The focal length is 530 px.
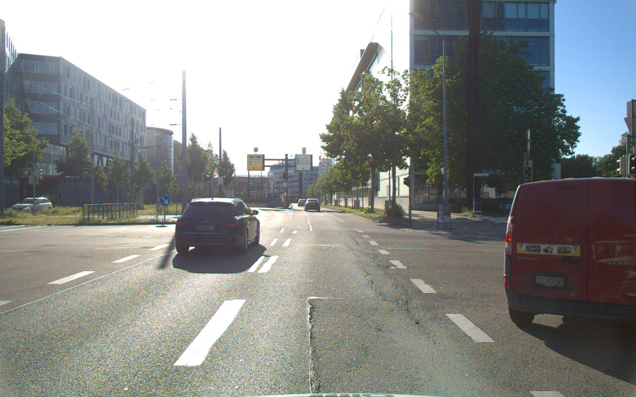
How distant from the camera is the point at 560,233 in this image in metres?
5.38

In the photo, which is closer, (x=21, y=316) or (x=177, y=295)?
(x=21, y=316)

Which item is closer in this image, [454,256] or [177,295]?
[177,295]

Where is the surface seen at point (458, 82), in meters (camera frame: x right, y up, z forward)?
(12.43, 9.90, 49.06)

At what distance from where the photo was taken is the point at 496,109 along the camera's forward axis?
4529 centimetres

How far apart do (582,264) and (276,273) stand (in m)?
6.45

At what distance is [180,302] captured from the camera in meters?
7.82

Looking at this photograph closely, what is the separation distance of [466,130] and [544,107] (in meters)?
7.40

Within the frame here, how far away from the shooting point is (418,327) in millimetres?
6578

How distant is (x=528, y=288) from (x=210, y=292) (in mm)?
4829

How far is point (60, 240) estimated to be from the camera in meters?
18.1

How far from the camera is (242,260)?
12725 mm

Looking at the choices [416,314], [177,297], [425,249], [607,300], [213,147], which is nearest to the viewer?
[607,300]

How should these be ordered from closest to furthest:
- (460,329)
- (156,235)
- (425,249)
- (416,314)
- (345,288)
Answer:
(460,329), (416,314), (345,288), (425,249), (156,235)

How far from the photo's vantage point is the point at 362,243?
18.1 meters

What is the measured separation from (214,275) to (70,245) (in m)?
8.15

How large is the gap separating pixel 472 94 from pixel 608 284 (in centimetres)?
4030

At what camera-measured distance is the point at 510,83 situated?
1837 inches

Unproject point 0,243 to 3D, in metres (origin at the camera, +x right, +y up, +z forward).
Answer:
(-10.30, -1.46, 17.05)

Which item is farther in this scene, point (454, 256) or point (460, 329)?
point (454, 256)

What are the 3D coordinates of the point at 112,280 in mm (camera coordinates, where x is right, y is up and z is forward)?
(-3833, -1481, 9717)

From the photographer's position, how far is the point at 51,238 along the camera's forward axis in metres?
18.9

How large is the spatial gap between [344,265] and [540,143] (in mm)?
39492
